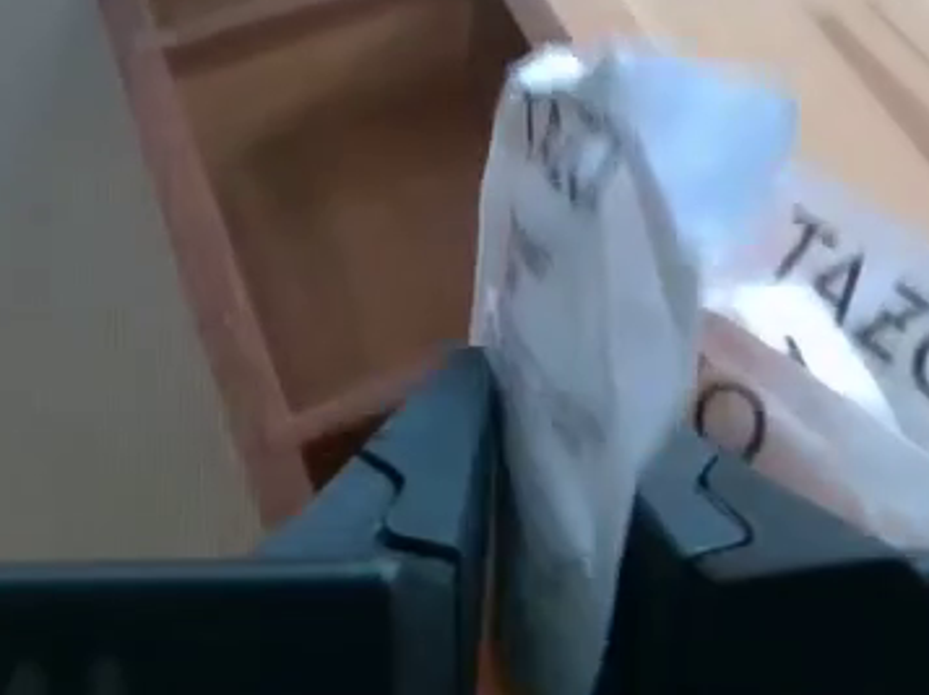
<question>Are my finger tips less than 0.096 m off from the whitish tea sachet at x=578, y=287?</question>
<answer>Yes</answer>
